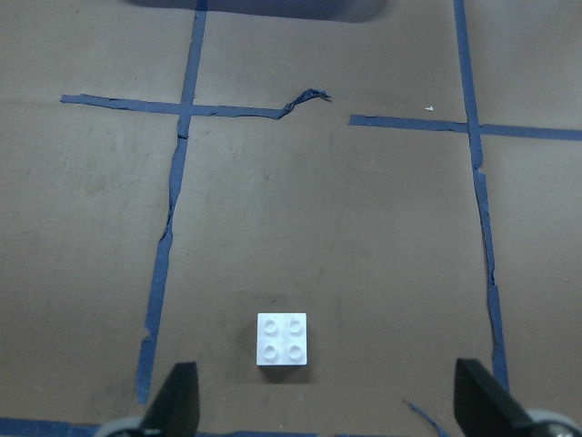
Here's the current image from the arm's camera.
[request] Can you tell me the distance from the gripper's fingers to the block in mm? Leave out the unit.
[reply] 111
